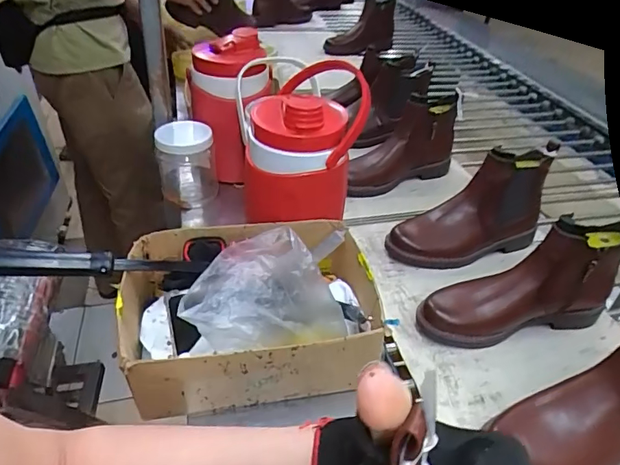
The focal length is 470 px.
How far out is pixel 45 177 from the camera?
1.646 m

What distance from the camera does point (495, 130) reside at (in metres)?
1.168

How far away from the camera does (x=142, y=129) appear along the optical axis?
44.04 inches

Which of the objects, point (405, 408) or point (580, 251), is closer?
point (405, 408)

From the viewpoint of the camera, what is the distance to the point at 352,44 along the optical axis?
152.0cm

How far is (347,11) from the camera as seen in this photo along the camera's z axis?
179.3cm

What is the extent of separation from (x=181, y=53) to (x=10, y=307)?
2.870ft

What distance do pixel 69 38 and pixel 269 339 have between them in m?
0.908

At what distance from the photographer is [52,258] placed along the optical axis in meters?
0.501

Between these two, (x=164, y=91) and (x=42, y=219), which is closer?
(x=164, y=91)

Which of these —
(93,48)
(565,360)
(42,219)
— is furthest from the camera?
(42,219)

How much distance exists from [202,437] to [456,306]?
1.460 ft

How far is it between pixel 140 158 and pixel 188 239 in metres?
0.681

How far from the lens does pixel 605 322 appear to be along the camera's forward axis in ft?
2.217

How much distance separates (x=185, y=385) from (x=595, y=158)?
3.449ft

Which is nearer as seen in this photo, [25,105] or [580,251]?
[580,251]

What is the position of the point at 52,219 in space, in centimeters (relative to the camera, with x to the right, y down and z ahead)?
(-96.0, -4.7, 173.5)

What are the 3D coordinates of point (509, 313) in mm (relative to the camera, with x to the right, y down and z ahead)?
(267, 109, 622)

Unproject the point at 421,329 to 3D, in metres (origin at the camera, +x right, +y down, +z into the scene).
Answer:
(0.154, 0.134, 0.645)

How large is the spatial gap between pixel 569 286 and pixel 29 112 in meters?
1.627

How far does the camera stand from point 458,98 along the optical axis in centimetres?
90.8

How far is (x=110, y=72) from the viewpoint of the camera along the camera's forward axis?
3.409 feet

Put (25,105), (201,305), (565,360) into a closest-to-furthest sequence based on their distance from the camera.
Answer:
(201,305) < (565,360) < (25,105)
